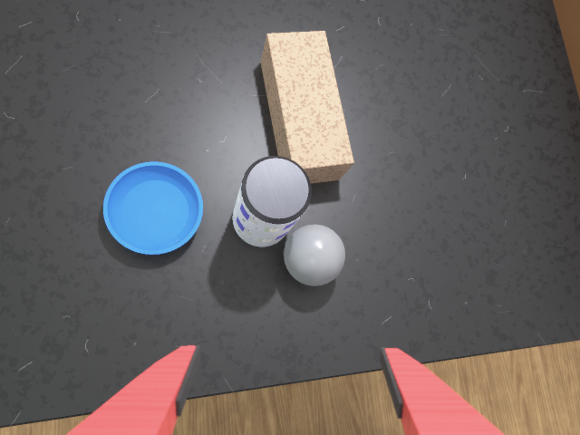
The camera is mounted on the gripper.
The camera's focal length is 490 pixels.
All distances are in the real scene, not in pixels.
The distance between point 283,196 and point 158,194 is 17.0 centimeters.
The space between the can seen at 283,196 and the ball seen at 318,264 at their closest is 0.5 centimeters.
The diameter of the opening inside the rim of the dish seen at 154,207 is 9.4 centimeters.
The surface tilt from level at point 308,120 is 0°.
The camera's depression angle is 73°.
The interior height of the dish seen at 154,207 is 1.7 centimeters.
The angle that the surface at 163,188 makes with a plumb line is 90°.
